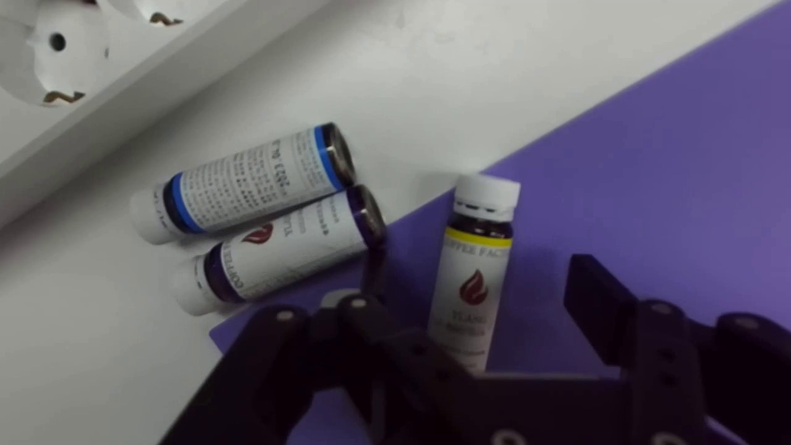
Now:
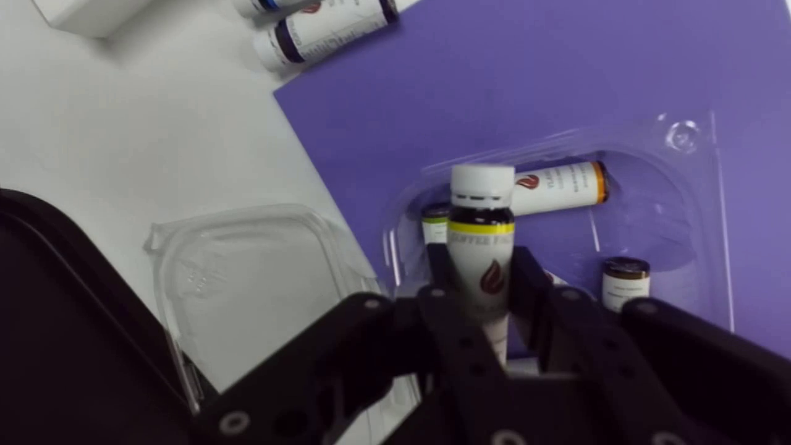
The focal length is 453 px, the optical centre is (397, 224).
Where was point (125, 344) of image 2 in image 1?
out of view
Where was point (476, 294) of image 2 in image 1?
moved
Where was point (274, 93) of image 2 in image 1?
[211, 331]
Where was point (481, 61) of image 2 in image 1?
[504, 287]
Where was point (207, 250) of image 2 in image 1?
out of view
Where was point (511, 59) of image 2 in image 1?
[547, 284]
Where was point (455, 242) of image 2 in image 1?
moved
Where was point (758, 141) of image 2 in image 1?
out of view
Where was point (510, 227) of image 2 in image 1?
moved
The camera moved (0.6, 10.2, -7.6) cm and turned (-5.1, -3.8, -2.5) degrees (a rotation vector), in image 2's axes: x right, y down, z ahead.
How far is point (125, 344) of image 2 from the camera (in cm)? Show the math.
In image 1: out of view, so can't triangulate
Estimated depth ≈ 32.6 cm
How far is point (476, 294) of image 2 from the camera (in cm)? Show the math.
In image 1: it moved, so can't triangulate
Estimated depth ≈ 16.2 cm
